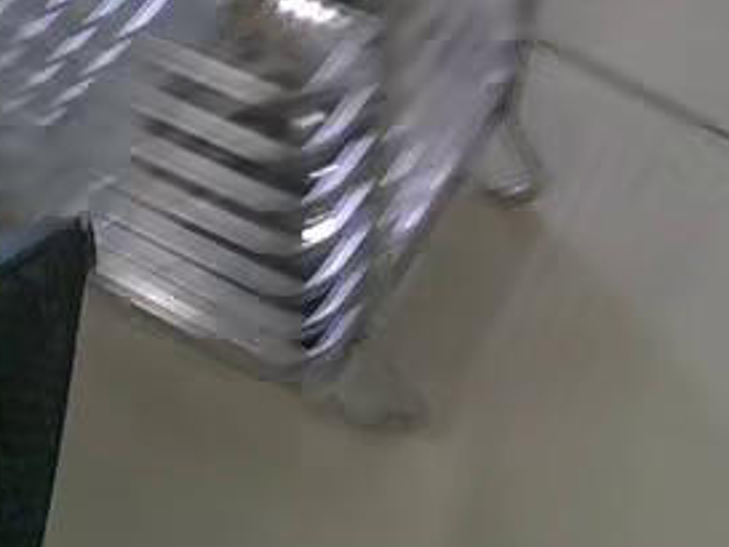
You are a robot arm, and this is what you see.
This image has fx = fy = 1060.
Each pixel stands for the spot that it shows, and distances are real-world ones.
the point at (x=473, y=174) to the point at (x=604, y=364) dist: 4.7 centimeters
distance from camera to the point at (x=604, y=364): 20.7 centimeters
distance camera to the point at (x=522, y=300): 21.4 centimeters
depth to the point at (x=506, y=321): 21.1 centimeters
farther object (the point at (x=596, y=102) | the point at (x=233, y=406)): the point at (x=596, y=102)
